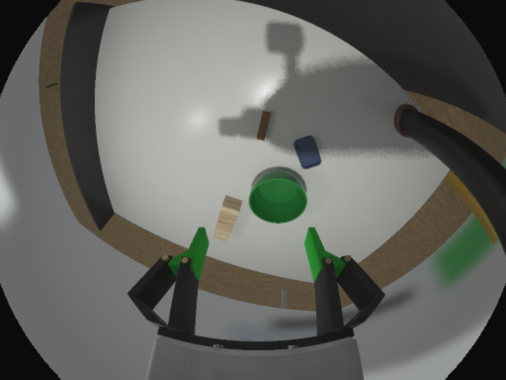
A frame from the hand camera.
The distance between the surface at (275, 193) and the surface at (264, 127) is 19.5cm.
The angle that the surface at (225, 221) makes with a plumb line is 90 deg.
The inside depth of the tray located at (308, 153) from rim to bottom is 0.8cm.
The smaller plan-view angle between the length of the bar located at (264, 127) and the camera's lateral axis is 79 deg.
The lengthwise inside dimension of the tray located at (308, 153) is 7.0cm.
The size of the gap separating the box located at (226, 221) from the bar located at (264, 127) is 20.3cm.
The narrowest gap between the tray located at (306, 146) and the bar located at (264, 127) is 6.9cm.
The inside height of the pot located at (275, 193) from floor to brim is 6.6cm.
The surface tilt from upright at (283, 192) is 90 deg.
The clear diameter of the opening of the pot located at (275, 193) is 13.8cm.
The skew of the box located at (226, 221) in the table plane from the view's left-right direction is 71 deg.
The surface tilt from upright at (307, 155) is 90 deg.
